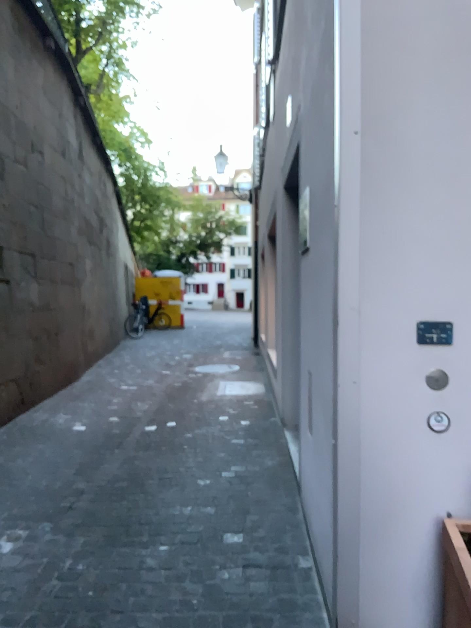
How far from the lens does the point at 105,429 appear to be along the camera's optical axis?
4508mm

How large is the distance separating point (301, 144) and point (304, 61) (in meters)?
0.35

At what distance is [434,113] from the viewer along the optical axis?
1.72 m

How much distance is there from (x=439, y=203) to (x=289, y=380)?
2417mm

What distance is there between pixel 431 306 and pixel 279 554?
143 cm

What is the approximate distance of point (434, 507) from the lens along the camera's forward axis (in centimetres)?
175

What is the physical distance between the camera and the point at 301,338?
2.59m

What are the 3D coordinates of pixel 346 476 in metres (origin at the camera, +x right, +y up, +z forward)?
(0.38, -0.57, 1.79)

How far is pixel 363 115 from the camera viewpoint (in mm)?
1760

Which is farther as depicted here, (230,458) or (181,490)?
(230,458)

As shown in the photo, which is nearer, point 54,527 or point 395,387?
point 395,387

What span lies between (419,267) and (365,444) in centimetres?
62

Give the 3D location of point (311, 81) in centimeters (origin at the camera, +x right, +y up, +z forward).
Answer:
(32, 95, 223)

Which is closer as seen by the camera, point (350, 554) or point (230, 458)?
point (350, 554)

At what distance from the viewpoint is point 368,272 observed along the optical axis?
1779 millimetres

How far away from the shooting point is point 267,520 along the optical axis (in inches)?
110

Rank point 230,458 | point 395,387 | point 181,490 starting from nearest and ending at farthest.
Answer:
point 395,387 → point 181,490 → point 230,458

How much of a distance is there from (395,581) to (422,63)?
1713 millimetres

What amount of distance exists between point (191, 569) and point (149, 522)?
56cm

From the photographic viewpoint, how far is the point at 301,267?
259cm

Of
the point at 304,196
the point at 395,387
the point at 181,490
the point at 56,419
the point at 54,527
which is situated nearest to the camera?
the point at 395,387

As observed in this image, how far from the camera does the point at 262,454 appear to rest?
12.6 ft

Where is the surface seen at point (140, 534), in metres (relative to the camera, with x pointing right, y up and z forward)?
(-0.49, -1.17, 2.71)
